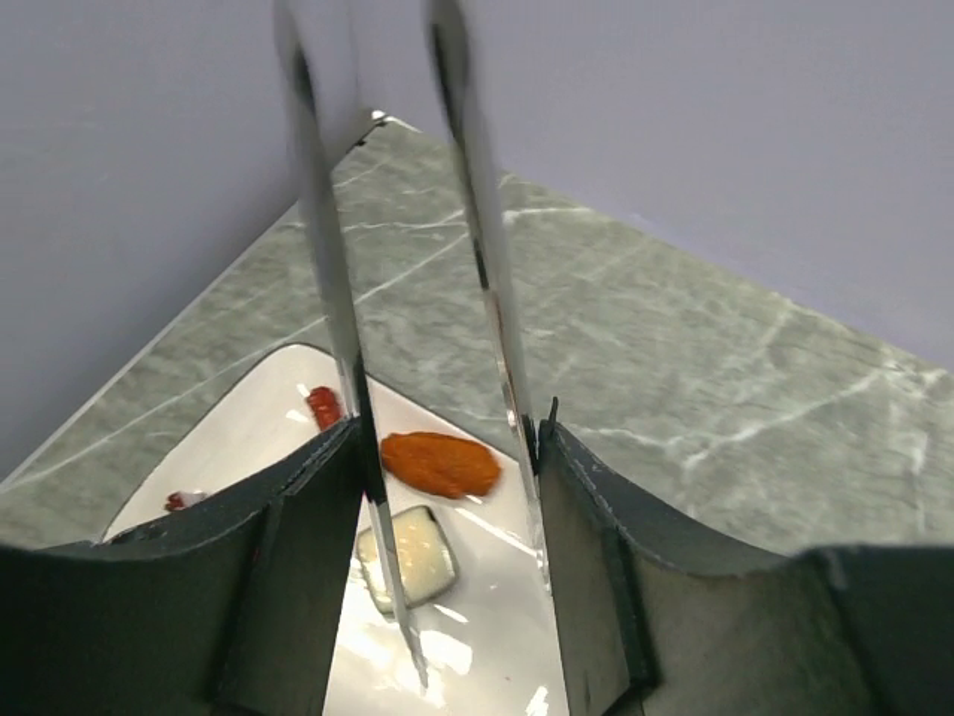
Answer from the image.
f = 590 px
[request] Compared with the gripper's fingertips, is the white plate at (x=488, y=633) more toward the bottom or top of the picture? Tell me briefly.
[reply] The white plate at (x=488, y=633) is nearer the bottom of the picture than the gripper's fingertips.
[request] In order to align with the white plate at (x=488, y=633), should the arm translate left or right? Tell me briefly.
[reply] Right!
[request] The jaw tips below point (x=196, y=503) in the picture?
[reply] No
